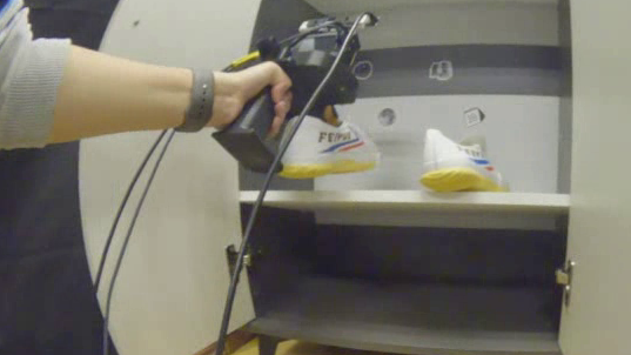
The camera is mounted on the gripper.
What is the direct line distance between point 310,221 and the shoe seen at 329,149 in centimetres? A rough figure will do. Answer: 32 cm
What is the direct line distance between point 485,88 and point 227,45 in centimetres? A rough figure will do. Answer: 47 cm
What is the direct line distance between point 371,348 and point 276,273 in centimetres? A rough figure will do. Answer: 25 cm
What is the direct line distance between point 214,165 and point 606,81 in centimetres? A rough figure will do. Answer: 48 cm
closer to camera: the shoe seen at 329,149 or point 310,221? Answer: the shoe seen at 329,149
